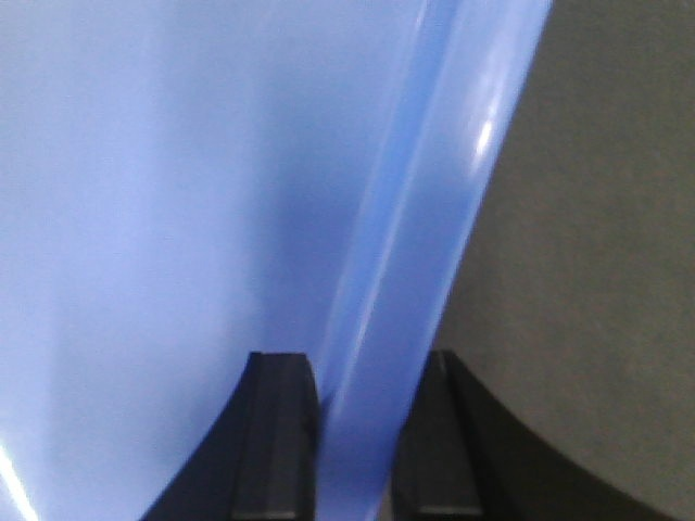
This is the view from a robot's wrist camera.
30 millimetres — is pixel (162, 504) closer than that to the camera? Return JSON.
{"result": false}

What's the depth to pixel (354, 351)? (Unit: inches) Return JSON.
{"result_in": 3.8}

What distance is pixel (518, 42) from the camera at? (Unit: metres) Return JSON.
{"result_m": 0.101}

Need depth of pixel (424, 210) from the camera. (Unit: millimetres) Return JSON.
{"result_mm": 101}

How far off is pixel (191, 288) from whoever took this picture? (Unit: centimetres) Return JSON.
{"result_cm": 14.6}

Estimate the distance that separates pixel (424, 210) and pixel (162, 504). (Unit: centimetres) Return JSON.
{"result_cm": 6.4}

